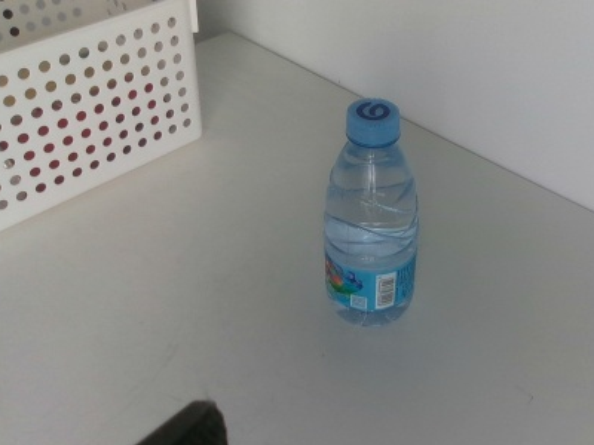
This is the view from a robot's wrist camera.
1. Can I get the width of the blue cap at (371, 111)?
3.1 cm
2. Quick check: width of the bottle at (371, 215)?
5.9 cm
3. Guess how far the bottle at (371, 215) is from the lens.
42.2 cm
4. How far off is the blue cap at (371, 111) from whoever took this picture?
40.3 cm
